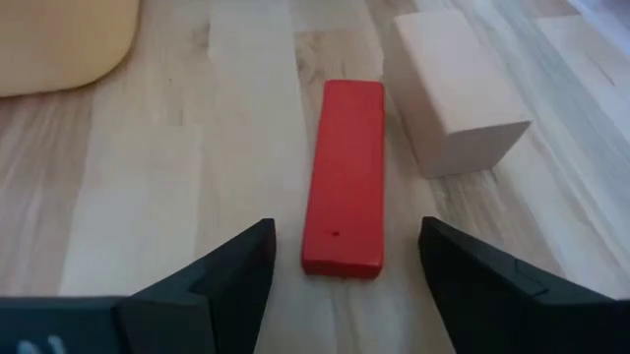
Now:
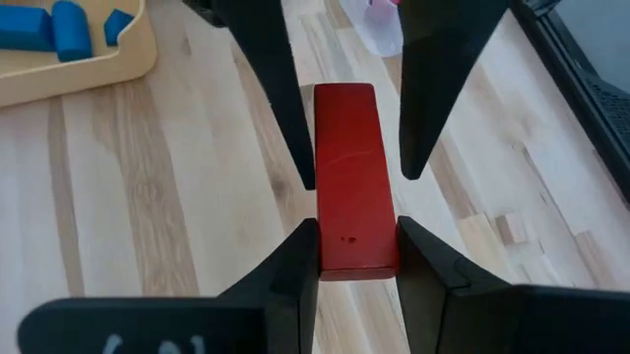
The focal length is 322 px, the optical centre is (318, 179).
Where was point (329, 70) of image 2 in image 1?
[550, 66]
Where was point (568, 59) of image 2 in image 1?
out of view
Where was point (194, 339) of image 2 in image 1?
on the gripper
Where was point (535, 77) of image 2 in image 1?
out of view
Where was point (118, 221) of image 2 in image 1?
out of view
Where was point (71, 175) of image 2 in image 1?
out of view
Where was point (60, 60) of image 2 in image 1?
out of view
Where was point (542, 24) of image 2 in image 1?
out of view
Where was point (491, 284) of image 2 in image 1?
on the gripper
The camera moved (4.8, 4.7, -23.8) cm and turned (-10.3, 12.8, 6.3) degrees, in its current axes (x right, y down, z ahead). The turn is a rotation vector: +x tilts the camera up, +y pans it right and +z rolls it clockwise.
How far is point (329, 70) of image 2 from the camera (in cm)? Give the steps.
Match in image 1: (550, 66)
Lens distortion: small
With the camera's turn undone = (550, 66) rotated by (10.3, -12.8, -6.3) degrees = (453, -6)
Disparity in x = 453 - 329 = 124 px
Pixels from centre = 453 - 318 = 135 px
Depth = (focal length * move right - pixels from centre * move ahead) / disparity = (322 * 4.8 - 135 * (-23.8)) / 124 = (1545.6 - (-3213)) / 124 = 4758.6 / 124 = 38.4 cm
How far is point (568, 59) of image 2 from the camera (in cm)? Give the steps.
Match in image 1: out of view, so can't triangulate
Estimated depth: about 42.4 cm
